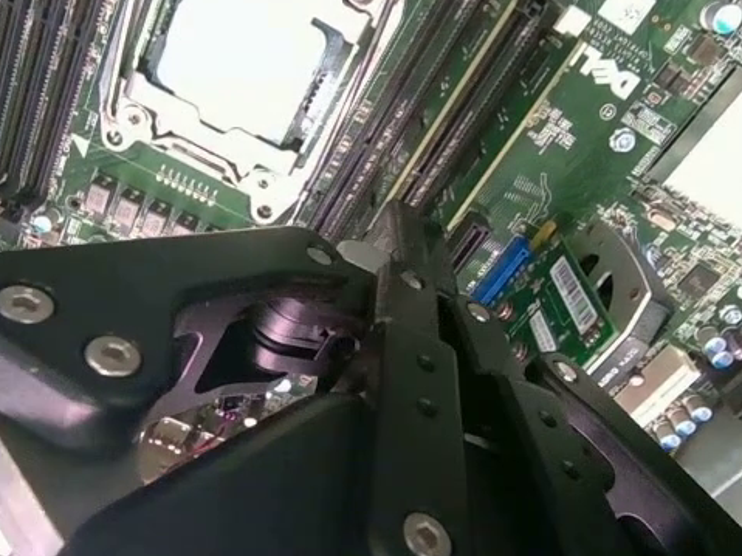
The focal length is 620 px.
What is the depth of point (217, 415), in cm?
26.4
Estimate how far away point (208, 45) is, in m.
0.185
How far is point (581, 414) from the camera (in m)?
0.116
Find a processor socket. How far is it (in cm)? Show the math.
Pixel: (251, 42)
Edges: (123, 26), (363, 89)
Span in the image = sqrt((363 - 123)^2 + (89 - 26)^2) = 248 px
Physical span ≈ 7.6 cm
Depth = focal length * physical span / span in the image = 620 * 7.6 / 248 = 19.0 cm
